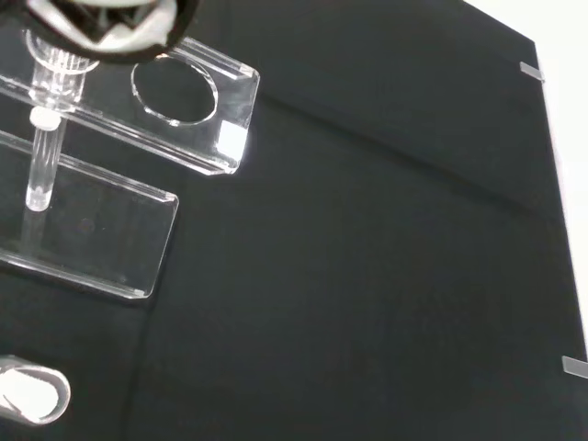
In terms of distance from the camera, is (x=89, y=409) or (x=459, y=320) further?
(x=459, y=320)

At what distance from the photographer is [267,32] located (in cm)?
62.8

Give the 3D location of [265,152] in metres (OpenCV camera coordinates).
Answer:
(-0.031, -0.069, 0.554)

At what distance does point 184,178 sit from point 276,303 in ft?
0.451

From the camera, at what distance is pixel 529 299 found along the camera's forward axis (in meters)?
0.644

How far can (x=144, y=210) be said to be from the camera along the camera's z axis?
1.525 feet

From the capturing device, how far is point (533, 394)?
0.585 meters

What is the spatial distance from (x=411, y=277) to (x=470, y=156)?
0.705ft

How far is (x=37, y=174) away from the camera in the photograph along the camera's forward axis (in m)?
0.380

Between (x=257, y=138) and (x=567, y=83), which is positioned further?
(x=567, y=83)

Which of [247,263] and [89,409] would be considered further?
[247,263]

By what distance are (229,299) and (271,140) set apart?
17.8 centimetres

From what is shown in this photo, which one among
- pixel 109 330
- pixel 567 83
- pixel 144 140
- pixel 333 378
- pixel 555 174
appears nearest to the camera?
pixel 144 140

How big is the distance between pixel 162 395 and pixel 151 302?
0.070m

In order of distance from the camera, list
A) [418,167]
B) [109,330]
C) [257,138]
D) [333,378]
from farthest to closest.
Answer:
[418,167] → [257,138] → [333,378] → [109,330]

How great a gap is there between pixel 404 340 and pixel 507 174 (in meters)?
0.307

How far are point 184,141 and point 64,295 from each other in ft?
0.626

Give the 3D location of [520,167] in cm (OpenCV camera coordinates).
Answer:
(29.5, -7.1, 74.5)

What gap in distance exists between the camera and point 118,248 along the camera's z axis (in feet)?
1.448

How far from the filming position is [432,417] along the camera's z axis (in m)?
0.515

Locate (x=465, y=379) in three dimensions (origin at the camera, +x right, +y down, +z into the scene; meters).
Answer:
(0.164, 0.155, 0.551)

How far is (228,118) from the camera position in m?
0.308

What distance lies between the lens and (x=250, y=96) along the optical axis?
32.3cm
